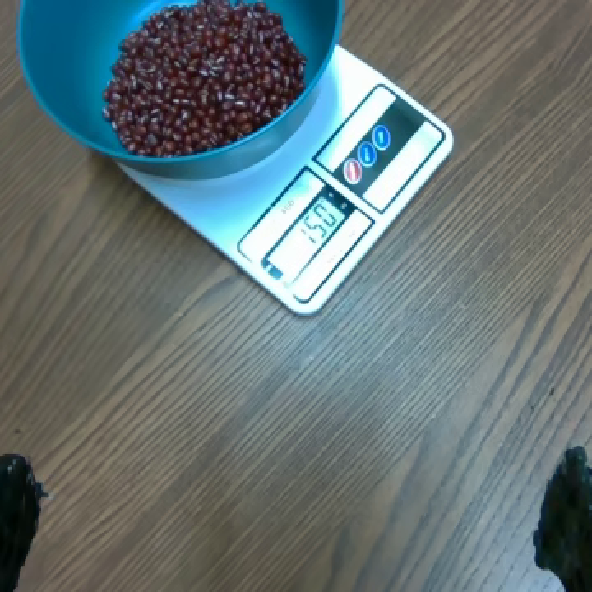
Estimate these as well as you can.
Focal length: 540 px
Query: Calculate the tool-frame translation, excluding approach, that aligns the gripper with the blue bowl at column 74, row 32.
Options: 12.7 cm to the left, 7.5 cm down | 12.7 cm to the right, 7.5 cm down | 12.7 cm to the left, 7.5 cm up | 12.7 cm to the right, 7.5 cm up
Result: 12.7 cm to the left, 7.5 cm up
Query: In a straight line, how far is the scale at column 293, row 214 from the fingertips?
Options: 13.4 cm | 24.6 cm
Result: 24.6 cm
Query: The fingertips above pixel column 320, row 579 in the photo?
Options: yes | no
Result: yes
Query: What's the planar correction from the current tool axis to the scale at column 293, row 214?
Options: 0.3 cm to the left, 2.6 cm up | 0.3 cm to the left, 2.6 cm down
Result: 0.3 cm to the left, 2.6 cm down
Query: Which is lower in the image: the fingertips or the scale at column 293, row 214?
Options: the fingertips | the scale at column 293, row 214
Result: the fingertips
